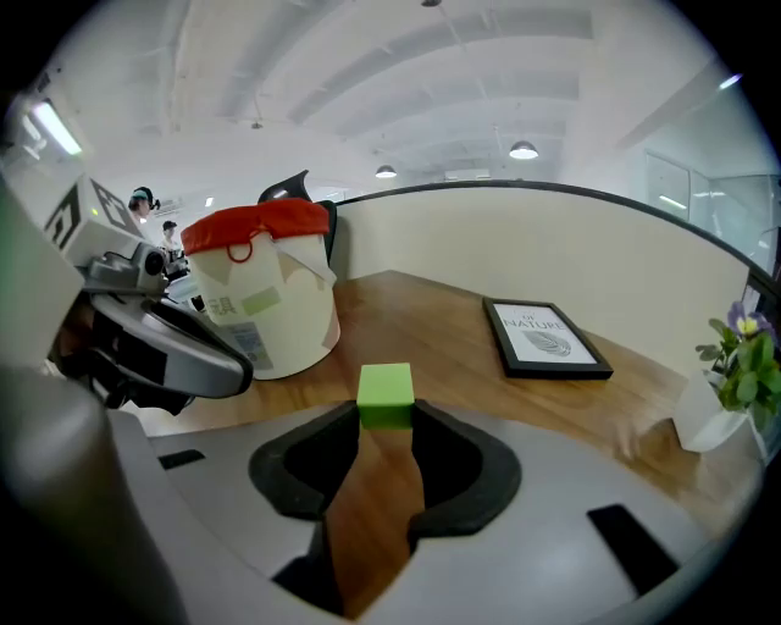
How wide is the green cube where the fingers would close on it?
About 3.3 centimeters.
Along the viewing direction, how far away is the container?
The depth is 16.6 centimeters.
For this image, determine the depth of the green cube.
The camera is 10.0 centimeters from the green cube.
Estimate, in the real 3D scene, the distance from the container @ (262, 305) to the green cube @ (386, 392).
My estimate is 15.1 centimeters.
